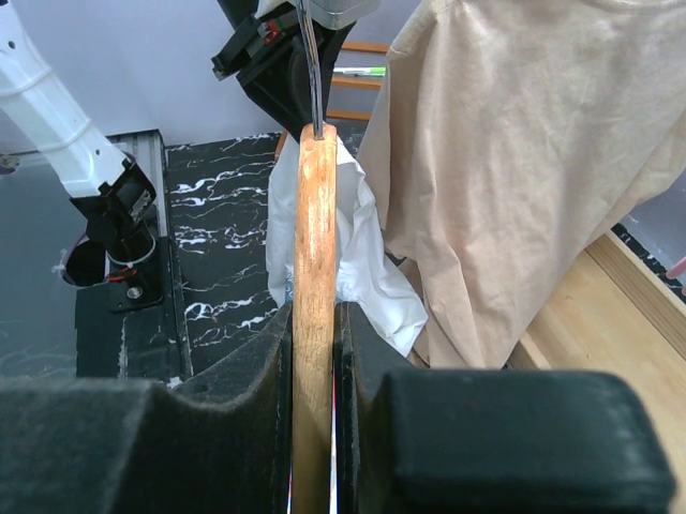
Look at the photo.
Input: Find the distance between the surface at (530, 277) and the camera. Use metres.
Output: 0.452
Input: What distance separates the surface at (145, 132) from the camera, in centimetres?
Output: 80.3
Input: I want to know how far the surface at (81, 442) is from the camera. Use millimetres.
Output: 30
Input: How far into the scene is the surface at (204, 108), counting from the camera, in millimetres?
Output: 801
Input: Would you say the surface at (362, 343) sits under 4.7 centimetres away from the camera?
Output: nope
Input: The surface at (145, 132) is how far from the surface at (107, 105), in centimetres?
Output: 7.7
